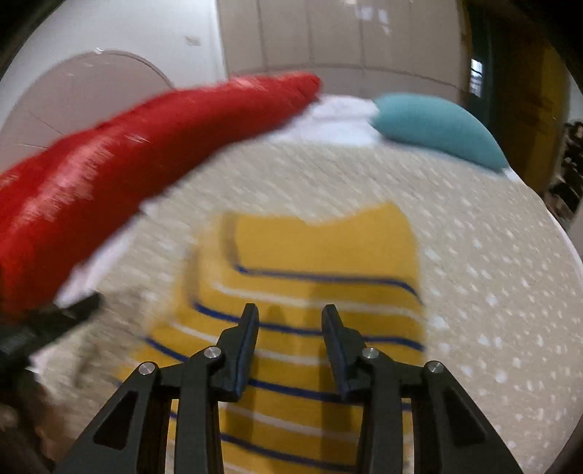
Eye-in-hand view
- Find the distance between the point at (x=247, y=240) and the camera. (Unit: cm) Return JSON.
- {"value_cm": 20.6}
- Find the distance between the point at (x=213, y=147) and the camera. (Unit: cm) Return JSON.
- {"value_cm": 45.3}
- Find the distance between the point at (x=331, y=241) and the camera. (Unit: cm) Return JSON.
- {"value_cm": 18.9}
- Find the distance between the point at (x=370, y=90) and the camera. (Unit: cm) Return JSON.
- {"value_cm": 142.0}
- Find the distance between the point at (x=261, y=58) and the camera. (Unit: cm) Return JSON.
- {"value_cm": 146.2}
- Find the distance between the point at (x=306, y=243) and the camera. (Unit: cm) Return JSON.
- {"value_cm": 19.1}
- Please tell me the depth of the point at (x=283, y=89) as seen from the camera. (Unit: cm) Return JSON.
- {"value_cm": 62.4}
